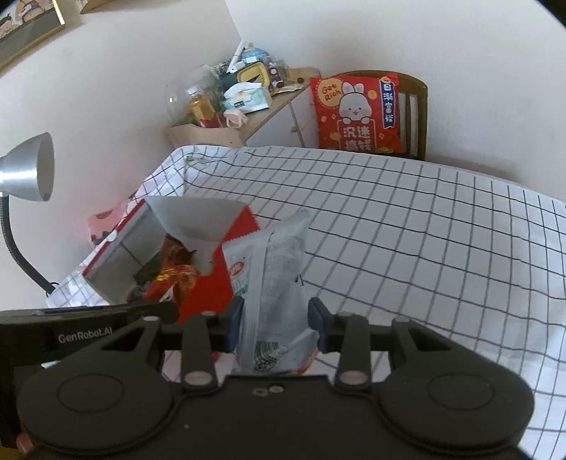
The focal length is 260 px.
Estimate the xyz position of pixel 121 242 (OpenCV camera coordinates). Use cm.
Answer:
(-30.4, 0.1, 44.9)

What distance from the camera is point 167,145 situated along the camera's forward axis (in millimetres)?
854

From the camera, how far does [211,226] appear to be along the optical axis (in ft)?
1.465

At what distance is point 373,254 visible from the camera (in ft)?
1.202

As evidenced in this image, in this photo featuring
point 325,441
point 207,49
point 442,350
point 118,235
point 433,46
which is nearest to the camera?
point 325,441

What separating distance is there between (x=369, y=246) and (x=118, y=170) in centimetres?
78.4

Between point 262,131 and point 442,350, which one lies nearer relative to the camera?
point 442,350

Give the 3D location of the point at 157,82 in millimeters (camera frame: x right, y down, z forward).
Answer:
(-426, -566, 739)

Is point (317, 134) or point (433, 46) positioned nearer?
point (433, 46)

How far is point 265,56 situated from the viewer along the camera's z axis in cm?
93.8

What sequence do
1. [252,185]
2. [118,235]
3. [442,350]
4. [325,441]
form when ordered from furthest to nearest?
[252,185] → [118,235] → [442,350] → [325,441]

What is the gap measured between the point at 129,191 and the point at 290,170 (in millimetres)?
570

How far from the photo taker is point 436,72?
0.703m

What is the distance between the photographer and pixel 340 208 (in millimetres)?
445

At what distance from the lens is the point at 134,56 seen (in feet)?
2.059

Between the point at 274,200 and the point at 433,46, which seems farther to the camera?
the point at 433,46

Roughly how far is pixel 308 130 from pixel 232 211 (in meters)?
0.743

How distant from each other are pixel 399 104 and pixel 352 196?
69.0 centimetres

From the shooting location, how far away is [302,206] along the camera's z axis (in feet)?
1.571

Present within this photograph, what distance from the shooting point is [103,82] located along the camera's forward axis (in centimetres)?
58.1

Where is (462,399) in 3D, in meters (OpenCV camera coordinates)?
(0.042, 0.036, 0.040)

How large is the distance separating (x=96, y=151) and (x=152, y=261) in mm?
475

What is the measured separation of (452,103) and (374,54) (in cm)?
36.3
